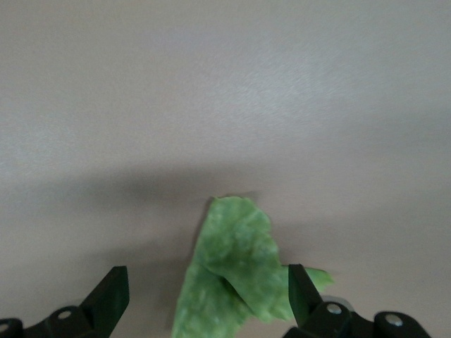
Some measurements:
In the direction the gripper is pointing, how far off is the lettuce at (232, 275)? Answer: 1.2 inches
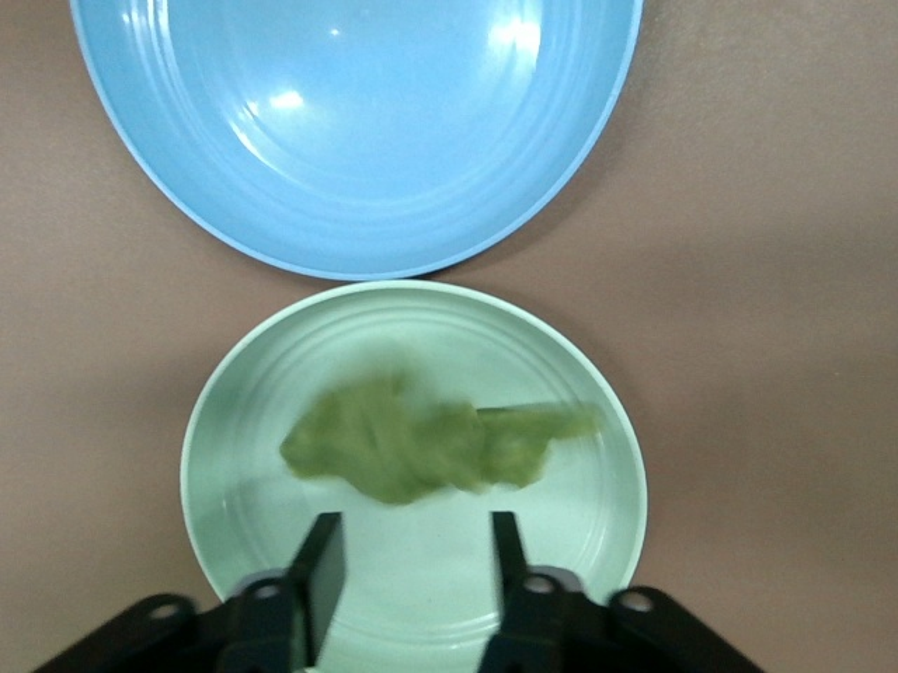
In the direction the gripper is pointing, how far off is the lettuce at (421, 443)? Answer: 2.6 inches
